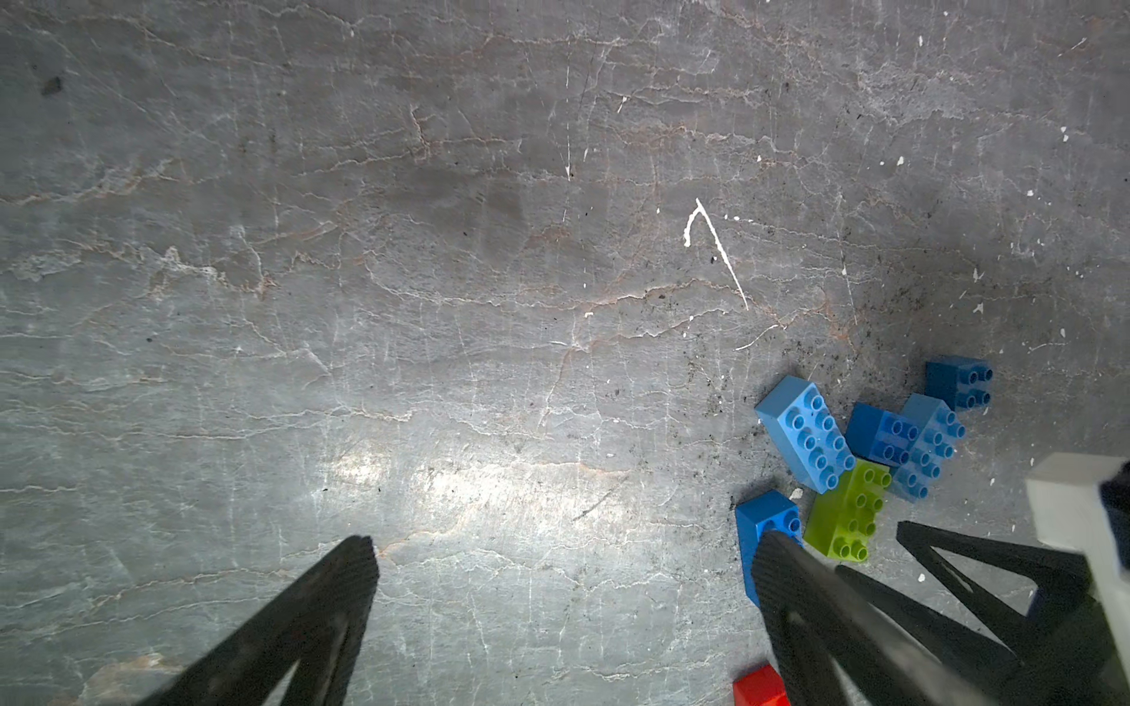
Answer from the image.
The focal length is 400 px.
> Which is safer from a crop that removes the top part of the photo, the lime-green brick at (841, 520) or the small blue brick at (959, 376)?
the lime-green brick
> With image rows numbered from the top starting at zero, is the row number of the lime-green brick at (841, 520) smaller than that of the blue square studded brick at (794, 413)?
no
